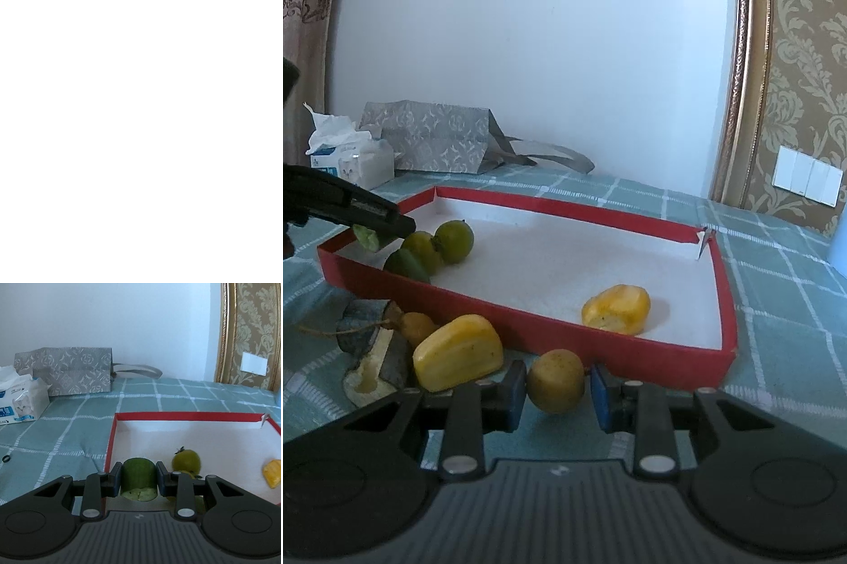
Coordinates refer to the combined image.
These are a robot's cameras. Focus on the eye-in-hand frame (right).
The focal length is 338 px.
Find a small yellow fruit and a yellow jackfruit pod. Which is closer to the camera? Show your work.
Small yellow fruit: at (416, 327), depth ≈ 18.1 cm
Yellow jackfruit pod: at (616, 308), depth ≈ 21.5 cm
Comparison: 18.1 < 21.5
Closer to the camera: small yellow fruit
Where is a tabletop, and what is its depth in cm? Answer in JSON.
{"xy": [840, 361], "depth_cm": 21.3}
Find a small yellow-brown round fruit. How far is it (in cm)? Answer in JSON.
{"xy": [555, 380], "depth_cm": 13.3}
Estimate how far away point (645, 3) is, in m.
0.556
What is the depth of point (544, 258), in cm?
31.0
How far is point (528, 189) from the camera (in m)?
0.502
